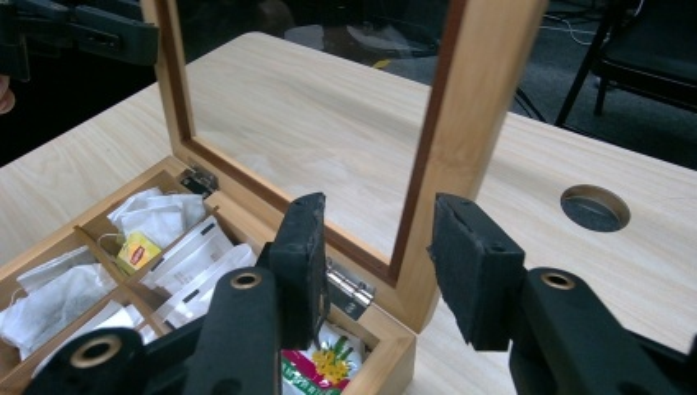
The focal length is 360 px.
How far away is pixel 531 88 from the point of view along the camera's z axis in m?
1.420

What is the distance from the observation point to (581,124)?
1235mm

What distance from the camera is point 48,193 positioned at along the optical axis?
381mm

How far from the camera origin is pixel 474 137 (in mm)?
115

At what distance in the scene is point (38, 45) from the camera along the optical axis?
19.7cm

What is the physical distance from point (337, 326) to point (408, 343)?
4.6 cm

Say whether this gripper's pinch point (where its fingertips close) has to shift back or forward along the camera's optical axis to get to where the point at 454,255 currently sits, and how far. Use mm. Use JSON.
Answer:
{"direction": "back", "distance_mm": 30}

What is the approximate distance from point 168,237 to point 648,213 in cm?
36.4

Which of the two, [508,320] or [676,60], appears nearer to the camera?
[508,320]

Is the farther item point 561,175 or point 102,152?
point 102,152

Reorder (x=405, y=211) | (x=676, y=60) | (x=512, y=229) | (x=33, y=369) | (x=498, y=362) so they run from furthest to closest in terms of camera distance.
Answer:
1. (x=676, y=60)
2. (x=512, y=229)
3. (x=498, y=362)
4. (x=33, y=369)
5. (x=405, y=211)

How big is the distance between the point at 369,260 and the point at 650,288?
0.688ft

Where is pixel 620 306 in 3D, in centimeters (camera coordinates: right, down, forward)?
(18.3, 7.4, 23.8)

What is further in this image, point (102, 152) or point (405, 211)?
point (102, 152)

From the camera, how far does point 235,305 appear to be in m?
0.062

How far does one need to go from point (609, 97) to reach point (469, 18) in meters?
1.550

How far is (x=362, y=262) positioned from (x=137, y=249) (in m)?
0.158

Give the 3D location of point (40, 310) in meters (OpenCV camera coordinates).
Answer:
(-0.174, 0.064, 0.201)

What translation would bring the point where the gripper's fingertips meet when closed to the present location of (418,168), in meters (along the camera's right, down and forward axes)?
(0.018, -0.017, 0.022)

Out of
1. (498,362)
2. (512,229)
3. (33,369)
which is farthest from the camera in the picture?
(512,229)

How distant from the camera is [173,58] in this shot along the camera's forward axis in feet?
0.746

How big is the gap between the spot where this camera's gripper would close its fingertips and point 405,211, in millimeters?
37

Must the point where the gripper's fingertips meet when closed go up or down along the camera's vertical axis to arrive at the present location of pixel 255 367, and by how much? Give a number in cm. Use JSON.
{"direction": "down", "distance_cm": 1.7}

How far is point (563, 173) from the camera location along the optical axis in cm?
31.9

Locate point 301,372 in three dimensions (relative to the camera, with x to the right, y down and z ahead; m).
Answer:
(-0.023, 0.088, 0.178)

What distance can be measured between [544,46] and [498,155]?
1.594 m

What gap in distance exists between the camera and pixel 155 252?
234 millimetres
